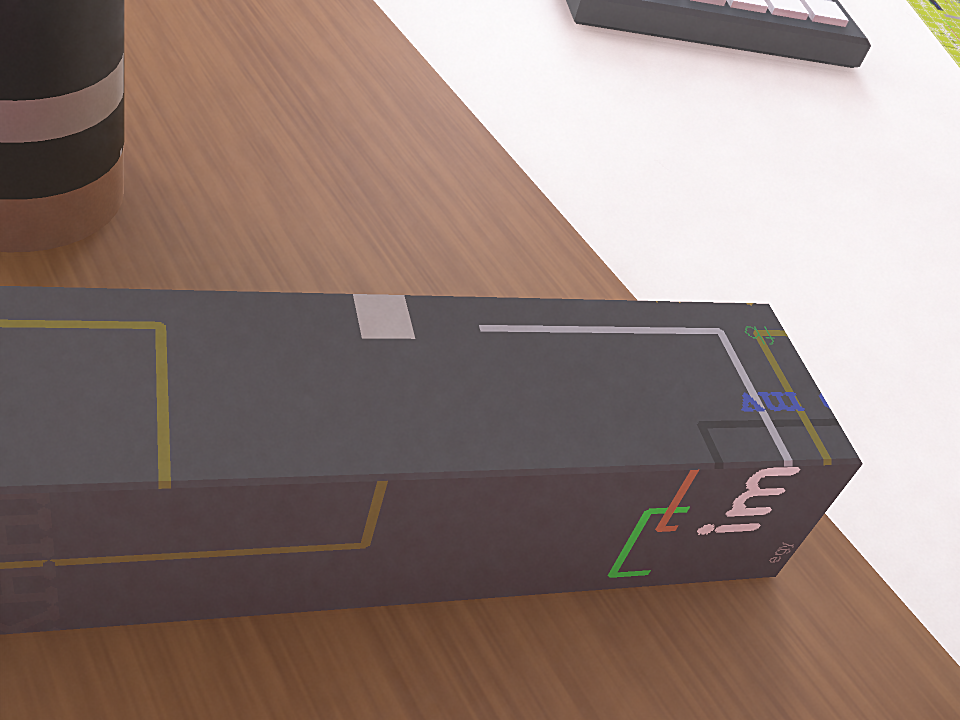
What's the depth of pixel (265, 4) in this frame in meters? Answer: 0.341 m
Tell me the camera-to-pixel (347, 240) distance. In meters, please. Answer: 0.266 m
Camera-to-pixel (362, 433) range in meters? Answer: 0.170 m
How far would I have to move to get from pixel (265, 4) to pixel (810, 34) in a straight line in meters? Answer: 0.226 m
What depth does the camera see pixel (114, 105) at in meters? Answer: 0.231 m
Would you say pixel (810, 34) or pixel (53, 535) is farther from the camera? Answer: Pixel (810, 34)
